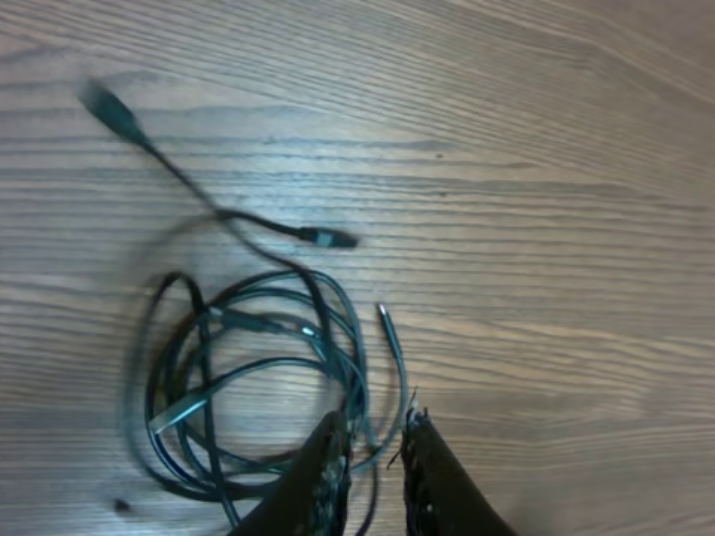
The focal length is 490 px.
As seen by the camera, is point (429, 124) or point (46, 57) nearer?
point (46, 57)

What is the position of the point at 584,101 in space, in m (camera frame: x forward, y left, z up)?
(0.365, -0.177, 0.129)

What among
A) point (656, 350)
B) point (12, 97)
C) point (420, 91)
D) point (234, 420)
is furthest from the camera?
point (656, 350)

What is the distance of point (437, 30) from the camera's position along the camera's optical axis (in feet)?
1.065

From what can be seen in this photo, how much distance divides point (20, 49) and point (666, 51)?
0.457 metres

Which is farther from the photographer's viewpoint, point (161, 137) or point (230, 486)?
point (230, 486)

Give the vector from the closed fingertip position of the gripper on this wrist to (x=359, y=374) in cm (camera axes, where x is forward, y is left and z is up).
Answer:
(22.7, 0.3, -3.7)

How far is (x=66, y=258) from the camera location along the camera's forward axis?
0.878 ft

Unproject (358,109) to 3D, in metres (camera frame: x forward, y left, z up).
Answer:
(0.311, -0.001, 0.102)

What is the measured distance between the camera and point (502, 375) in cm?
35.8

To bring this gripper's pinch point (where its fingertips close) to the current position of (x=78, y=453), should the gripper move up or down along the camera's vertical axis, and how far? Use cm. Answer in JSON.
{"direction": "down", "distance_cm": 6.9}

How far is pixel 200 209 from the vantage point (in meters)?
0.287

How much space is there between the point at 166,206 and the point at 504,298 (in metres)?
0.237

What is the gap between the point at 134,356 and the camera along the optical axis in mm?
281

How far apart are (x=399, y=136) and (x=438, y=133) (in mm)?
29

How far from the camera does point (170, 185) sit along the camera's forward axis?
28.1cm

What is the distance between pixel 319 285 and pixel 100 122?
0.152m

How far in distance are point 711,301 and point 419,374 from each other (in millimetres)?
297

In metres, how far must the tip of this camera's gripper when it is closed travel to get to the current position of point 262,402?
0.224

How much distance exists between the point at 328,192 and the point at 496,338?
0.538ft

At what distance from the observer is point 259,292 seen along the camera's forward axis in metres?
0.300

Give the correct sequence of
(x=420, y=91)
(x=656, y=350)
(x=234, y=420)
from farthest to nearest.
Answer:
1. (x=656, y=350)
2. (x=420, y=91)
3. (x=234, y=420)

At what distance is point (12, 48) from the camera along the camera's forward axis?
0.836 ft

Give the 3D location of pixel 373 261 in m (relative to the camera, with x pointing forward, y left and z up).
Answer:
(0.321, -0.011, 0.004)

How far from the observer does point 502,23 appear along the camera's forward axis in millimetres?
339

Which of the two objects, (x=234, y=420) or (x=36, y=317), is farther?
(x=234, y=420)

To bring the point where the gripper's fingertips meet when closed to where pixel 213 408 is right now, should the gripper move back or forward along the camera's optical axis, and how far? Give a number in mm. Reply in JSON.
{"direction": "forward", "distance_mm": 201}
